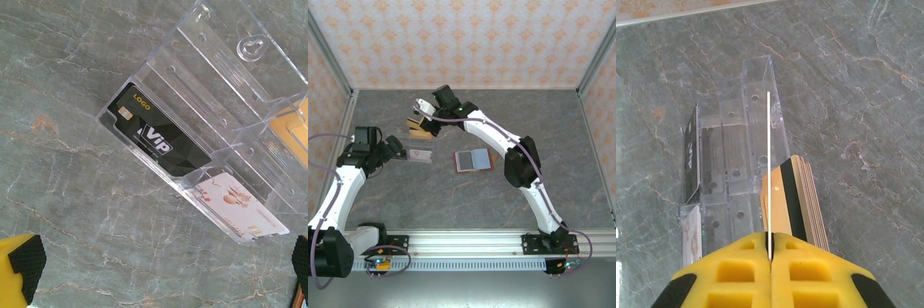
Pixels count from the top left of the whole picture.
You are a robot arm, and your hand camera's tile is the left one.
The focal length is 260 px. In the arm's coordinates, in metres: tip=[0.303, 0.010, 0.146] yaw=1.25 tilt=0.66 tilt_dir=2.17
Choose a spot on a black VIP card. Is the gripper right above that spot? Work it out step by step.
Black VIP card: pixel (155, 135)
Where the gripper would land: (102, 202)
Gap right in the picture ≈ 0.036 m
Gap up in the picture ≈ 0.055 m
Picture right, in the arm's axes = (cos(yaw), sin(yaw)) = (cos(1.25), sin(1.25)) = (0.315, 0.949)
Picture up, in the arm's axes = (-sin(yaw), cos(yaw)) = (-0.949, 0.315)
Move = gap right × picture right + gap up × picture up = 0.036 × (0.315, 0.949) + 0.055 × (-0.949, 0.315) = (-0.041, 0.051) m
Target = tip + move = (0.303, 0.010) + (-0.041, 0.051) = (0.262, 0.061) m
Length of the move = √((-0.041)² + 0.051²) = 0.065 m
Lined up (within 0.02 m)? 0.065 ≥ 0.02, so no
